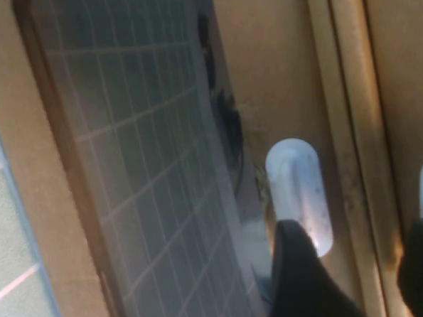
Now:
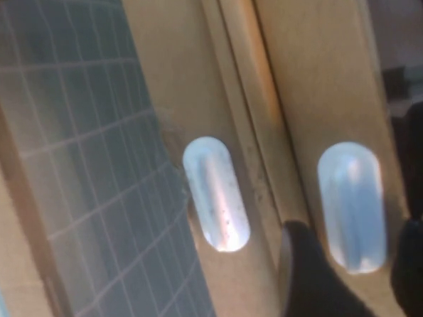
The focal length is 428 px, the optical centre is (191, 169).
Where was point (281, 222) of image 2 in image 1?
[373, 233]
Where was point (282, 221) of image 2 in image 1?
[374, 233]
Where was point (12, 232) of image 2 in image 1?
[69, 226]
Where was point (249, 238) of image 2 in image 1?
[331, 247]
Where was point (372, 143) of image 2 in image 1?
out of view
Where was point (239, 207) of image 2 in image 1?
[325, 215]
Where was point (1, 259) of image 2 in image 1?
[55, 251]
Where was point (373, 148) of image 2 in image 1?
out of view
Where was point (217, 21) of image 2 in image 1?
[320, 15]
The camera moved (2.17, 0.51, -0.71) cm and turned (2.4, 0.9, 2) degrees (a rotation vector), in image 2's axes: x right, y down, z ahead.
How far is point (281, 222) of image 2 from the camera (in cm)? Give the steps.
In image 1: (373, 233)
Lens distortion: small
Without the rotation = (373, 233) rotated by (-2.4, -0.9, -2) degrees = (369, 245)
Disparity in x = 369 - 281 = 88 px
Pixels from centre = 369 - 191 = 178 px
Depth = (focal length * move right - pixels from centre * move ahead) / disparity = (428 * 2.17 - 178 * (-0.71)) / 88 = (928.76 - (-126.38)) / 88 = 1055.14 / 88 = 12.0 cm
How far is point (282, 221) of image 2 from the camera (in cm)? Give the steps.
In image 1: (374, 233)
Lens distortion: small
Without the rotation = (374, 233) rotated by (-2.4, -0.9, -2) degrees = (370, 245)
Disparity in x = 370 - 282 = 88 px
Pixels from centre = 370 - 191 = 179 px
Depth = (focal length * move right - pixels from centre * move ahead) / disparity = (428 * 2.17 - 179 * (-0.71)) / 88 = (928.76 - (-127.09)) / 88 = 1055.85 / 88 = 12.0 cm
